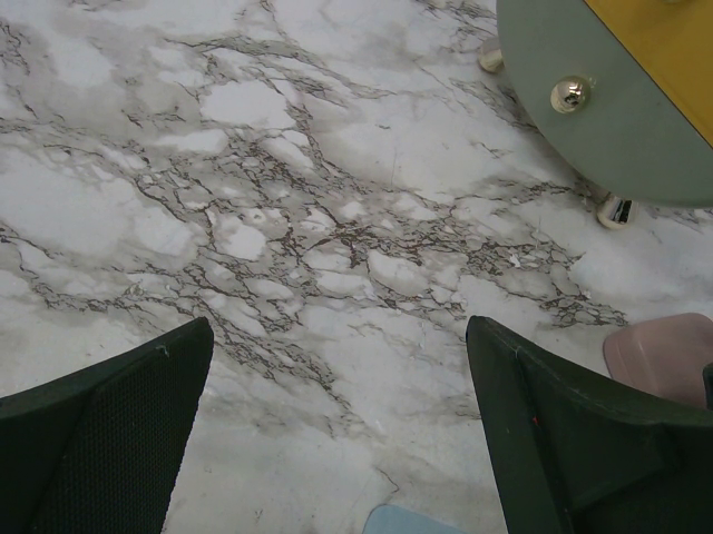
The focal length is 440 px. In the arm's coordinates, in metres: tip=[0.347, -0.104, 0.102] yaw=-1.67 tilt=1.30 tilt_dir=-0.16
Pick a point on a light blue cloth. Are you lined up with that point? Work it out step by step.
Light blue cloth: at (399, 517)
Spot straight below the gripper: (305, 375)
Gap right in the image ≈ 0.050 m
Gap up in the image ≈ -0.068 m
Image right, in the arm's axes = (cos(yaw), sin(yaw)) = (cos(-1.67), sin(-1.67)) = (-0.099, -0.995)
Image up, in the arm's axes = (-sin(yaw), cos(yaw)) = (0.995, -0.099)
Move = gap right * image right + gap up * image up = 0.050 * (-0.099, -0.995) + (-0.068) * (0.995, -0.099) = (-0.073, -0.043) m
Goal = tip + move = (0.347, -0.104) + (-0.073, -0.043) = (0.274, -0.147) m
Length of the move = sqrt((-0.073)^2 + (-0.043)^2) = 0.085 m
Lined up (within 0.02 m)? 0.085 >= 0.02, so no
